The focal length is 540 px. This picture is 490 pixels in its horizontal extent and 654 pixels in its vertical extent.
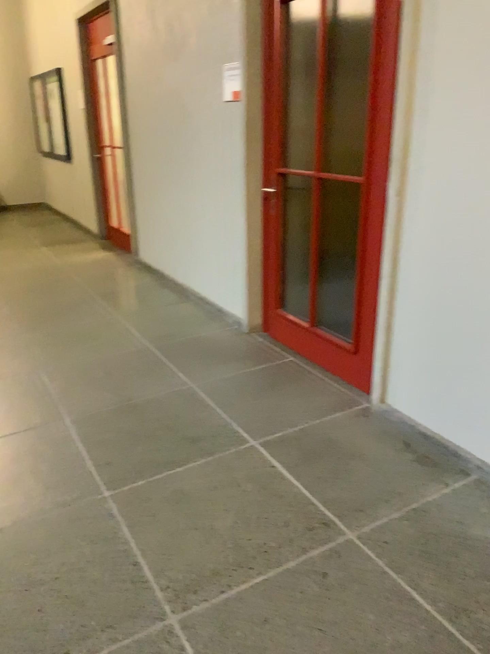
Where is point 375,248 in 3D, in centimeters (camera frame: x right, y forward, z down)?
(65, 267, -35)

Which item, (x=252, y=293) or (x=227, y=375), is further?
(x=252, y=293)

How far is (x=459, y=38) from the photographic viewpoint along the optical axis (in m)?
1.98

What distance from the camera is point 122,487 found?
2197 millimetres

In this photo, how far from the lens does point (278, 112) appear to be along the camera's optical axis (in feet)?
10.5

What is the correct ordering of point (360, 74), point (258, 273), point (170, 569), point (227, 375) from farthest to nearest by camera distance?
point (360, 74)
point (258, 273)
point (227, 375)
point (170, 569)

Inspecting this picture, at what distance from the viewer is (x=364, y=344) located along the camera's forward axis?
2.85 m

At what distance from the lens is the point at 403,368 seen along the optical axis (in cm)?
255

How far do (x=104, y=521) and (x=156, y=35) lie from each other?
3779mm

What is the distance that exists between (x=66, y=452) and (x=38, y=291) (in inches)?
105

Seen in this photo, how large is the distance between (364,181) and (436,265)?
605 millimetres

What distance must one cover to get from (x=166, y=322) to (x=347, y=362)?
154cm

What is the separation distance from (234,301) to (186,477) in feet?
6.06

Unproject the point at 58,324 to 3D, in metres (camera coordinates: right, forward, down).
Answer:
(-1.36, 3.98, 0.03)

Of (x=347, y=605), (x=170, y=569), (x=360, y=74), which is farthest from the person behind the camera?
(x=360, y=74)

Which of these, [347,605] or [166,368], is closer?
[347,605]

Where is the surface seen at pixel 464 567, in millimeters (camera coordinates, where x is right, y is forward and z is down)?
(727, 1792, 814)

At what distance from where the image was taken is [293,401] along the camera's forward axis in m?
2.86

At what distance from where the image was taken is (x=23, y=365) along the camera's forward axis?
3330 millimetres

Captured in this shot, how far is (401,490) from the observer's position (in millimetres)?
2162

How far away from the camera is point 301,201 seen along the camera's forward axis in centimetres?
332

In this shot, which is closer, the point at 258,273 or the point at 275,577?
the point at 275,577

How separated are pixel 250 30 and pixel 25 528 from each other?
2836 millimetres
